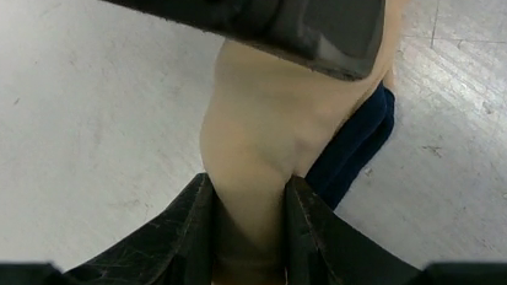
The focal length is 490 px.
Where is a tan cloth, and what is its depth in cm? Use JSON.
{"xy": [274, 113], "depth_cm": 12.8}
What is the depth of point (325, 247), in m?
0.087
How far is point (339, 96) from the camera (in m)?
0.131
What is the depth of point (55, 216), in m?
0.186
